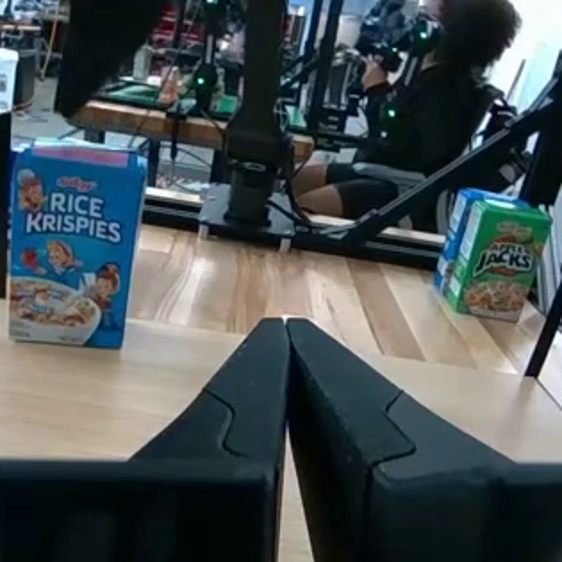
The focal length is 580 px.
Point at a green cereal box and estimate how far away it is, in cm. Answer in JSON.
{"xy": [509, 225], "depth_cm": 61.7}
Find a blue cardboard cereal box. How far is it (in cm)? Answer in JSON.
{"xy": [77, 179], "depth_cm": 33.6}
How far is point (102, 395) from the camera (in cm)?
33.3
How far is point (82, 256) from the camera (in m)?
0.353
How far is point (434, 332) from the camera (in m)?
0.590
